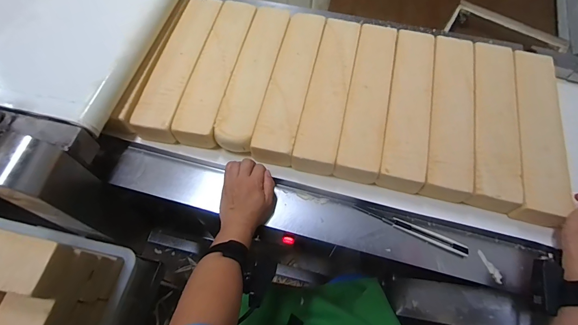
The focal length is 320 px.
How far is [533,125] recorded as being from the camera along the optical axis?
602 millimetres

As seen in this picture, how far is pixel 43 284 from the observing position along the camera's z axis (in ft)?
1.471

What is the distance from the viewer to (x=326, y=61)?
0.665 metres

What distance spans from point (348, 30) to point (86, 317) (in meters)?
0.748

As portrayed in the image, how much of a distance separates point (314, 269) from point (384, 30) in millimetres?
1009

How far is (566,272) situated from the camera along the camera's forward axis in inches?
18.71

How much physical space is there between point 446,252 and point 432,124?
231 mm

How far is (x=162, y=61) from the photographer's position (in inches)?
25.74

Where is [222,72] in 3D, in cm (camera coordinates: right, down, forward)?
(-13.4, -18.0, 64.9)

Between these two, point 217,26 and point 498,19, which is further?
point 498,19

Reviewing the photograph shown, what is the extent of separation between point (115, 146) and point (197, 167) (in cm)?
17.1

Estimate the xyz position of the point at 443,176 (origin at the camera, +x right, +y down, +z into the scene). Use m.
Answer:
(0.264, 0.024, 0.553)

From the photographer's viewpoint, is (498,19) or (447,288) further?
(498,19)

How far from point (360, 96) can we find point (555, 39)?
87.12 inches

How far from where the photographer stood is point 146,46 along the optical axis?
0.652 m

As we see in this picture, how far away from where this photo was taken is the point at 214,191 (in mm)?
587

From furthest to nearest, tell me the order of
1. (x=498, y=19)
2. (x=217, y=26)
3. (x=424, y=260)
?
(x=498, y=19) > (x=217, y=26) > (x=424, y=260)

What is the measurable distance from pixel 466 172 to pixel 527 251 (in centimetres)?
16.6

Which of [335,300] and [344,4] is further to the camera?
[344,4]

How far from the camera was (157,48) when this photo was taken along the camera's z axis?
0.664m

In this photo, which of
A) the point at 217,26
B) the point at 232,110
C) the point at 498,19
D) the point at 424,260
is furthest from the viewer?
the point at 498,19

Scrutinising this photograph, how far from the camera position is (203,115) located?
0.604 metres

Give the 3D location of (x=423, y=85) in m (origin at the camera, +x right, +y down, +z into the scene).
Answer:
(0.268, -0.154, 0.646)
